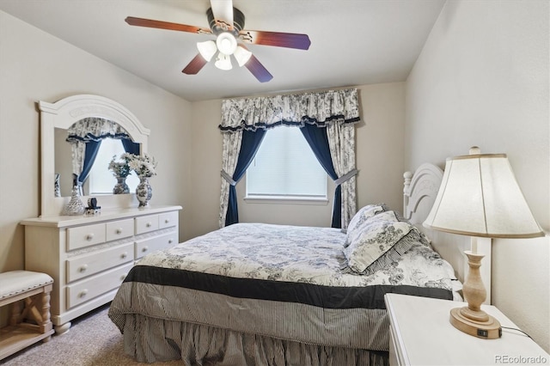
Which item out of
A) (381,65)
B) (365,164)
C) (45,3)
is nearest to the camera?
(45,3)

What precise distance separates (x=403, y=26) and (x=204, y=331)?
109 inches

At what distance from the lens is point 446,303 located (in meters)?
1.09

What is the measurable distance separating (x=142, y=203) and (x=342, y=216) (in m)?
2.54

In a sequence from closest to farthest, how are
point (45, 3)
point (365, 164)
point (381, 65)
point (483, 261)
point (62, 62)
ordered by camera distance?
1. point (483, 261)
2. point (45, 3)
3. point (62, 62)
4. point (381, 65)
5. point (365, 164)

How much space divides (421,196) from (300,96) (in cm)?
216

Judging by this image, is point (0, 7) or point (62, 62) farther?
point (62, 62)

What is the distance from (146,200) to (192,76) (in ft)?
5.38

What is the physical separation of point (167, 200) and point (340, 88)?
2.95 metres

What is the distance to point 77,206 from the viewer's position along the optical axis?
236cm

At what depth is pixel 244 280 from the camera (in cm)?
153

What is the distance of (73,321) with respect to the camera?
2182mm

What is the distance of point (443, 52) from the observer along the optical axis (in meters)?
1.86

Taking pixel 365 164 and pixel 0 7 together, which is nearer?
pixel 0 7

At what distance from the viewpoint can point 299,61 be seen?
2748mm

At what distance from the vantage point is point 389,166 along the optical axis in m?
3.38

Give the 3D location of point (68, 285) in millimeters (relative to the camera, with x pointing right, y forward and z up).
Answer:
(-1665, 2033, -827)

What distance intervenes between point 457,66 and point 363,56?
1223 mm

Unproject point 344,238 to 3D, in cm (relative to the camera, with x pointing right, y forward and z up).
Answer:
(65, 239, -52)

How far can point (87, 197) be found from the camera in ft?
8.50

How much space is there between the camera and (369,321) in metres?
1.33

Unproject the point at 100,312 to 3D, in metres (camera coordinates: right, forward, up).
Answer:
(-1.64, 2.37, -1.21)

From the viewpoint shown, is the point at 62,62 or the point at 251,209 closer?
the point at 62,62
